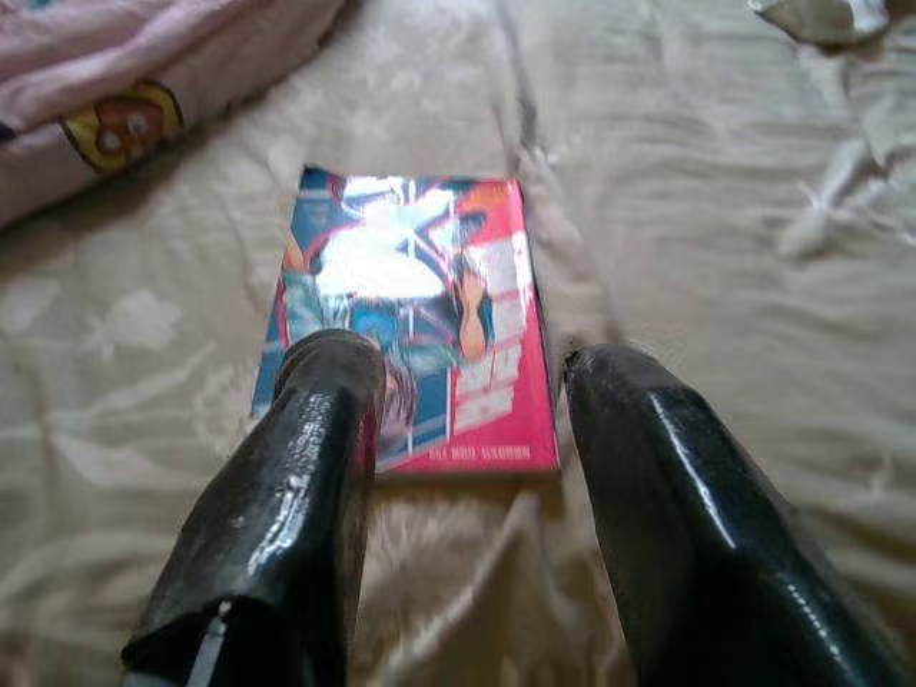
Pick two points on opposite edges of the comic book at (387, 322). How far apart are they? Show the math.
Real size ≈ 12.8 cm
Opposite edges: (271, 316), (540, 332)
Apparent size = √((540 - 271)² + (332 - 316)²) = 269 px
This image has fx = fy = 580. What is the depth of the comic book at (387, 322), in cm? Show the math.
Distance from the camera = focal length × real size / apparent size = 580 × 12.8 / 269 = 27.6 cm
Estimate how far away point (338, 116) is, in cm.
37.9
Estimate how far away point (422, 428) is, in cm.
24.6
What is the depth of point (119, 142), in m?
0.312
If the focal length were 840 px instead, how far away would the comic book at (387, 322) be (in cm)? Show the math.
Distance from the camera = focal length × real size / apparent size = 840 × 12.8 / 269 = 40.0 cm
